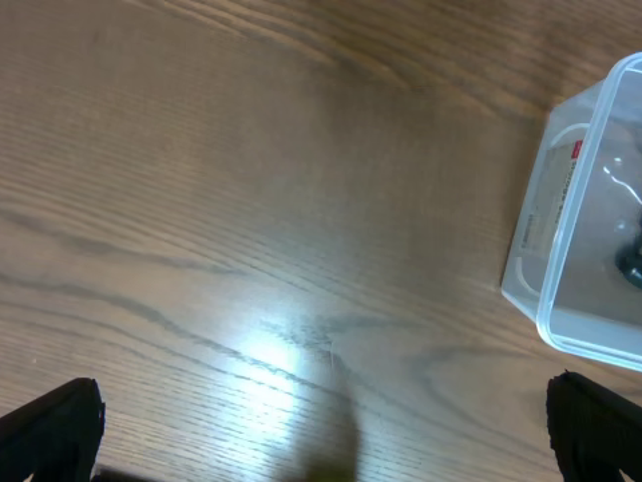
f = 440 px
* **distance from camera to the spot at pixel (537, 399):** 365 millimetres.
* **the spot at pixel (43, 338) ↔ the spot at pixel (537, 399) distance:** 423 millimetres.
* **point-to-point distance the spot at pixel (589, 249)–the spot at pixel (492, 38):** 190 millimetres.
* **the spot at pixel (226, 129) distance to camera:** 350 millimetres.
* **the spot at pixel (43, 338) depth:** 372 millimetres.
